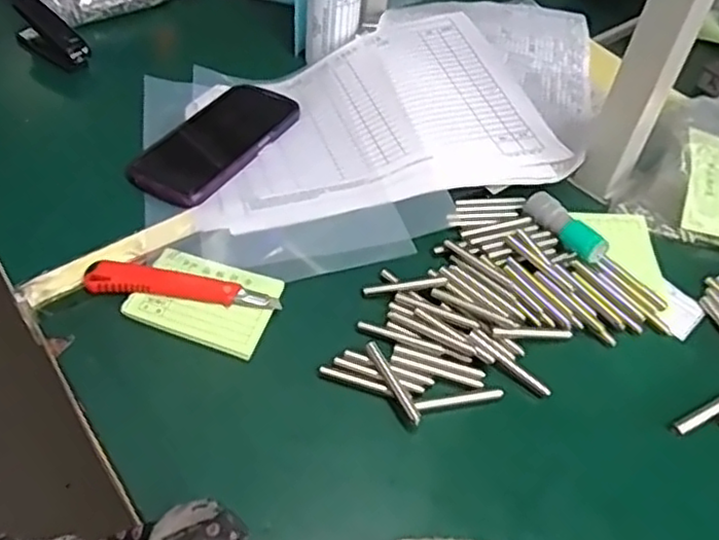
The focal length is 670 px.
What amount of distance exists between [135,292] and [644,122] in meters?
0.405

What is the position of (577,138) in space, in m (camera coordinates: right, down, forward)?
(0.187, -0.118, 0.613)

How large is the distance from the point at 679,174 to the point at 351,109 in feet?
0.891

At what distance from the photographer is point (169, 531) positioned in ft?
1.048

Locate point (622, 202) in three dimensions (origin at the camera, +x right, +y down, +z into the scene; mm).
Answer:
(212, -59, 587)

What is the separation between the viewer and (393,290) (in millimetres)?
493

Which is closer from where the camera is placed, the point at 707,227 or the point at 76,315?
the point at 76,315

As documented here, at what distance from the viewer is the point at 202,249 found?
0.512 metres

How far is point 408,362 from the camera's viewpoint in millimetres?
460

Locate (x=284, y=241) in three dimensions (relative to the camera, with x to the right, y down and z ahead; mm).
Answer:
(-59, -23, 519)

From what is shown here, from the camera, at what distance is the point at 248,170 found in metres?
0.571

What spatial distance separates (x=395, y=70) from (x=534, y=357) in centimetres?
30.3

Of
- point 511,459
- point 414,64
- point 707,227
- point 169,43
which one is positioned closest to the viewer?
point 511,459

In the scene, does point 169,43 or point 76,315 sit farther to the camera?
point 169,43

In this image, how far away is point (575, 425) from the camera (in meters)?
0.450

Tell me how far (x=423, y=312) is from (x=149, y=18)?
21.25 inches

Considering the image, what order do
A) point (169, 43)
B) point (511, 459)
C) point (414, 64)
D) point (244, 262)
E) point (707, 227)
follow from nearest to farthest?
point (511, 459)
point (244, 262)
point (707, 227)
point (414, 64)
point (169, 43)

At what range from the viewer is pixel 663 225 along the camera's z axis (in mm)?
574

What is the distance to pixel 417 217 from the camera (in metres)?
0.531

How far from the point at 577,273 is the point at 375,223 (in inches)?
5.88

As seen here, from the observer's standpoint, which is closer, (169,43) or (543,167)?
(543,167)

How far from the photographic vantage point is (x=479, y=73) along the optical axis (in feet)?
2.119

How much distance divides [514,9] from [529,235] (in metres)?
0.343
